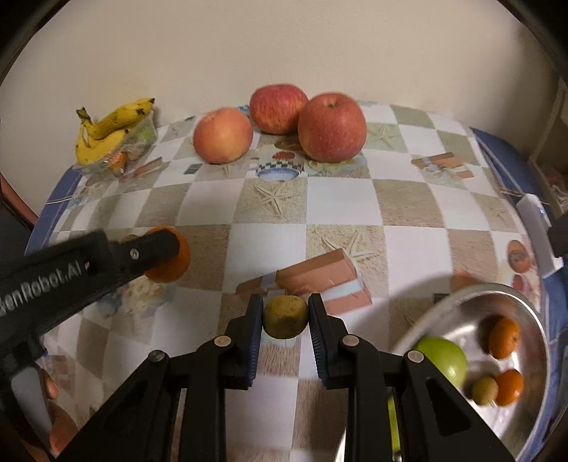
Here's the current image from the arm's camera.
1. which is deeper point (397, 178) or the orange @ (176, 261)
The more distant is point (397, 178).
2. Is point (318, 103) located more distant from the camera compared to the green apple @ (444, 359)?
yes
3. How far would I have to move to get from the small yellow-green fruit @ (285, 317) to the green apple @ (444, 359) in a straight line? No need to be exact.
About 11 cm.
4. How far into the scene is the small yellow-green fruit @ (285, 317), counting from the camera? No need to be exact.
Close to 11 cm.
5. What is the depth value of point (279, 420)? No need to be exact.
Roughly 12 cm from the viewpoint.
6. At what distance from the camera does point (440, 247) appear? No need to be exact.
Estimated at 16 cm.
